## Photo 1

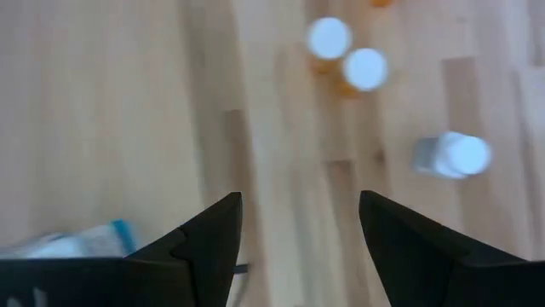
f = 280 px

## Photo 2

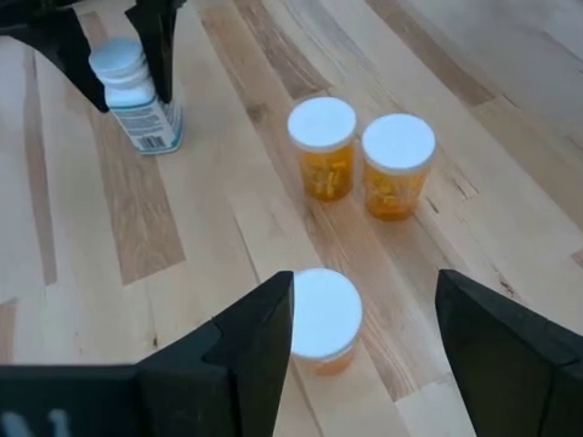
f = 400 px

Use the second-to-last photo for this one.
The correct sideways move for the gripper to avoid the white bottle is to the left.
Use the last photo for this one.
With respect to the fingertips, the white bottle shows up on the left side of the frame.
